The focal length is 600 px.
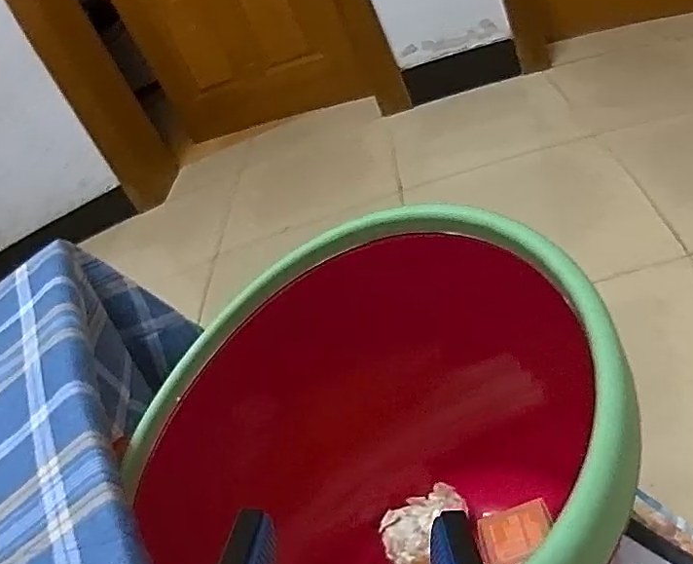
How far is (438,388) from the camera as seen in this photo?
1.244ft

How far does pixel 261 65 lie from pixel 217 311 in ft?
3.448

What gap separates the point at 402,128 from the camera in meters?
1.702

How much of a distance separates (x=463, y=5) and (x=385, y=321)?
1.533 m

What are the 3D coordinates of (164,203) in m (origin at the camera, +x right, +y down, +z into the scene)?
(-0.619, -0.280, 1.987)

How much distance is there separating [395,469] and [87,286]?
11.12 inches

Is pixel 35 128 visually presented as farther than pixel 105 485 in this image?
Yes

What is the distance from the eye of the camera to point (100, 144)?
185.6 cm

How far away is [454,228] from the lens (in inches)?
11.41

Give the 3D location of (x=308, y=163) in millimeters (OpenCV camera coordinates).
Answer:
(-113, -352, 1755)

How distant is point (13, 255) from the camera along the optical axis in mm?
2097

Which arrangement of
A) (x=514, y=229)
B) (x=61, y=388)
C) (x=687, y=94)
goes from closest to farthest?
1. (x=514, y=229)
2. (x=61, y=388)
3. (x=687, y=94)

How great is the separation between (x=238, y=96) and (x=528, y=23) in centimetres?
103.7

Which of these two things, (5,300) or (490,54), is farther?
(490,54)

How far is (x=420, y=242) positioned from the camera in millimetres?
308

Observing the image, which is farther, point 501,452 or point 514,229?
point 501,452

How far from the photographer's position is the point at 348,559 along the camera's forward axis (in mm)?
418

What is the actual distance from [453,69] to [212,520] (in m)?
1.640

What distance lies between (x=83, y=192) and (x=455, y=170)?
4.281 ft

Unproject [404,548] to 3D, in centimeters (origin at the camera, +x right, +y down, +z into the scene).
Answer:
(4.1, 18.9, 39.8)

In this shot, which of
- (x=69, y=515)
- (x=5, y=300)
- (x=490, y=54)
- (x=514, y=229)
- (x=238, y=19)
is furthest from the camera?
(x=238, y=19)

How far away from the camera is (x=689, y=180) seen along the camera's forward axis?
1.084m

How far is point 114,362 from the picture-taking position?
1.506ft
